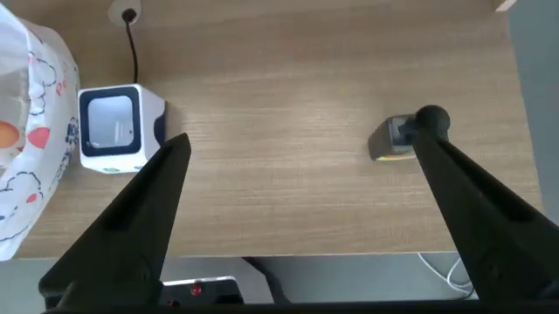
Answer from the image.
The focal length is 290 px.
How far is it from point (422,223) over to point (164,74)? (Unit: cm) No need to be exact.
Approximately 43 cm
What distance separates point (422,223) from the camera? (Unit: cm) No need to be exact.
Approximately 38 cm
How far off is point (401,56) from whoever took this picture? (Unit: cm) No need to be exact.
Approximately 42 cm
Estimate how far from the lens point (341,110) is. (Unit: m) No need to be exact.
Approximately 0.41 m
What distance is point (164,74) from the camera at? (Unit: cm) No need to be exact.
Approximately 44 cm
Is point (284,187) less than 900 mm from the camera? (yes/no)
Yes
